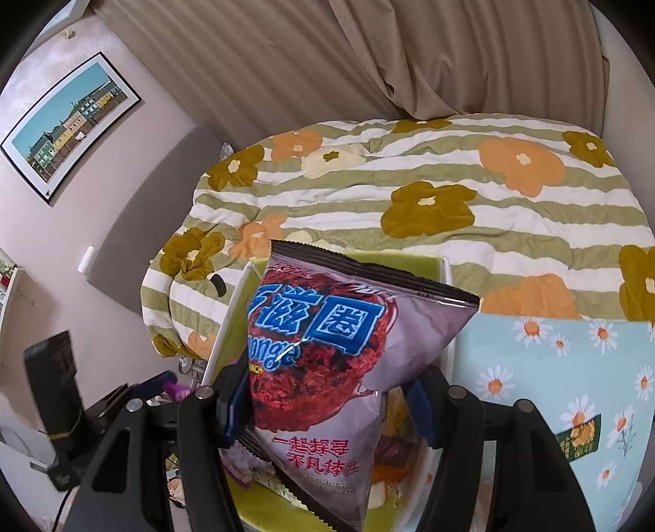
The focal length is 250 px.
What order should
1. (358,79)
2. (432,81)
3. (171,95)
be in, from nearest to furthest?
1. (432,81)
2. (358,79)
3. (171,95)

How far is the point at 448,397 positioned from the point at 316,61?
122.2 cm

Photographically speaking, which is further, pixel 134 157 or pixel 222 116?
pixel 222 116

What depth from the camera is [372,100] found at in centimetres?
90.5

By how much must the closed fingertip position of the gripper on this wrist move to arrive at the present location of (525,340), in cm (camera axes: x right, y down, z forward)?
(24.6, 4.1, 10.6)

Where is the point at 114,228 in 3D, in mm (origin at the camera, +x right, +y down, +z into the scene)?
(-947, -218, 800)

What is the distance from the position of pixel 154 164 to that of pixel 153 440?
136.4 centimetres

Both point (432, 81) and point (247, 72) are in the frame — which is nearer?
point (432, 81)

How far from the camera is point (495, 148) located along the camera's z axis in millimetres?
557

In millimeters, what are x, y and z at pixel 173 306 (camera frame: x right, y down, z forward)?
(-552, 102, 773)

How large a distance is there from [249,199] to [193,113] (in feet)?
2.596

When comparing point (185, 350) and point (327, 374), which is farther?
point (185, 350)

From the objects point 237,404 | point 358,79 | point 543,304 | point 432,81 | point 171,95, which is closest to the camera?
point 237,404

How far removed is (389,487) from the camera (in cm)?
15.1

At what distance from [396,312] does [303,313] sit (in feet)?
0.105

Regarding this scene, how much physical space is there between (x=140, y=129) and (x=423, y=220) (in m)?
1.395

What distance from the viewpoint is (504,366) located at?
23.1 centimetres

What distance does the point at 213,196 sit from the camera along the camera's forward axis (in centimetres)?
94.2

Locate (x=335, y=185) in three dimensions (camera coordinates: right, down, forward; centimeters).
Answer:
(2.5, -30.8, 79.6)

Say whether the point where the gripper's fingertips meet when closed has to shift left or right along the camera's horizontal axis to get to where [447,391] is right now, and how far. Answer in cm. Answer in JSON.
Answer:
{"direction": "right", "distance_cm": 4.2}

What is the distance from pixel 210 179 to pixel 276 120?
479 millimetres

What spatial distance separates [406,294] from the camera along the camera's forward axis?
0.284 ft

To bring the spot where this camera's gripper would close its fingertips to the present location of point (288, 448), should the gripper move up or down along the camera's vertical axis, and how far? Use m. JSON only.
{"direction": "down", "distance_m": 0.027}

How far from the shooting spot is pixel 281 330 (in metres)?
0.086

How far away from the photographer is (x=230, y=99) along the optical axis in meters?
1.007

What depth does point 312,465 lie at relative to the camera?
7.5 cm

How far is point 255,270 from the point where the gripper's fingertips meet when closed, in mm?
235
